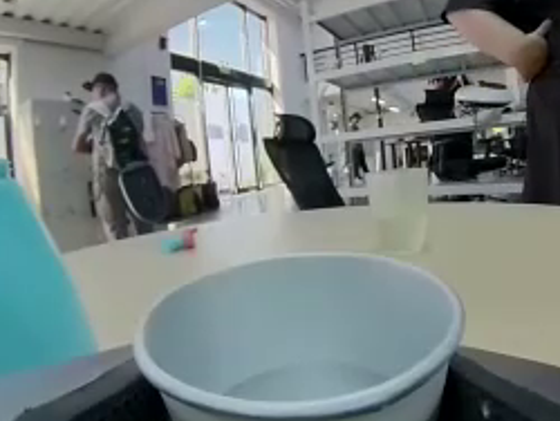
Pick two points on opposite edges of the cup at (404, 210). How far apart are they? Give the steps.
True size ≈ 6.7 cm
Endpoints: (370, 210), (426, 210)
Size in the image = 426 - 370 = 56 px
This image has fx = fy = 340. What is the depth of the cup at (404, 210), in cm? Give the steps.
Distance = focal length × true size / size in the image = 340 × 6.7 / 56 = 40.7 cm
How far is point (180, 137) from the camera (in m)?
4.889
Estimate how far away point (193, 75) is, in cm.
514.9
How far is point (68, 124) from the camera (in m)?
3.301
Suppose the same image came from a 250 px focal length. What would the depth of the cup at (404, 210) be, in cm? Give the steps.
Distance = focal length × true size / size in the image = 250 × 6.7 / 56 = 29.9 cm
